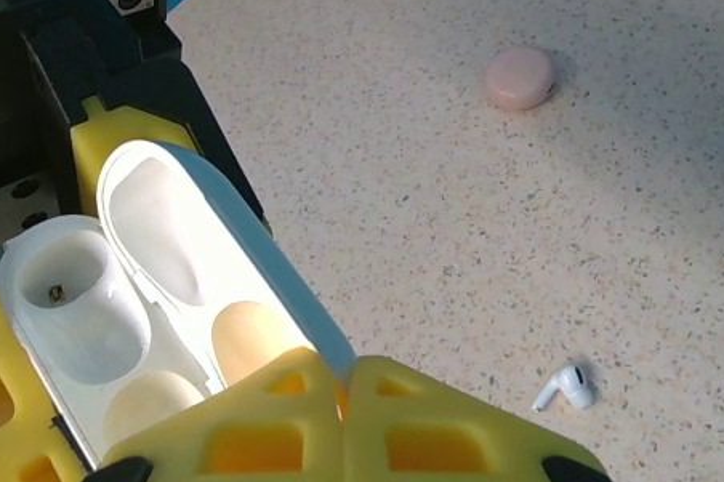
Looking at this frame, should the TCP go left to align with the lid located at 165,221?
Yep

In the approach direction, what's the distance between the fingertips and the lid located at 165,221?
20 millimetres

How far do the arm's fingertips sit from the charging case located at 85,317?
44 millimetres

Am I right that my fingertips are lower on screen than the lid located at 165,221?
Yep

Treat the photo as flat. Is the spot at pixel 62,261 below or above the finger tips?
Above

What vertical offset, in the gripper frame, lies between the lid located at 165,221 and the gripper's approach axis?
Up: 17 millimetres

